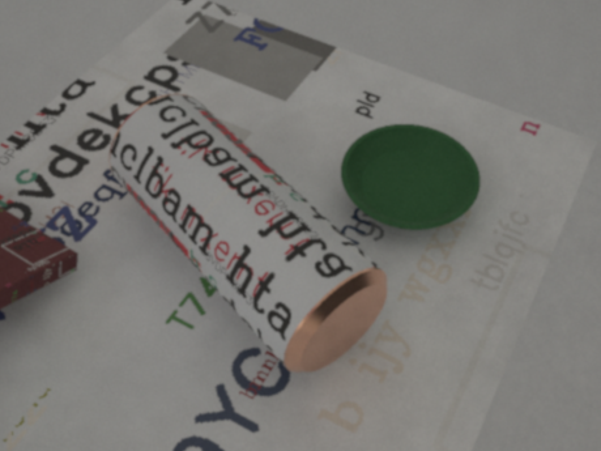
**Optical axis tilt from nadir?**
approx. 37°

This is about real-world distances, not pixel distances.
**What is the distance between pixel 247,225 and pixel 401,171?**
approx. 11.1 centimeters

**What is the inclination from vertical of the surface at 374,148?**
approx. 48°

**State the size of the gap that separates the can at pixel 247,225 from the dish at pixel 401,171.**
approx. 2.9 centimeters

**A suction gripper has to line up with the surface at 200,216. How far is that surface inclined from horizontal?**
approx. 42°

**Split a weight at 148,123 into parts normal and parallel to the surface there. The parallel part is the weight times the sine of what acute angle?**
approx. 17°

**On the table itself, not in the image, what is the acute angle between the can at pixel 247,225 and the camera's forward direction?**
approx. 39°

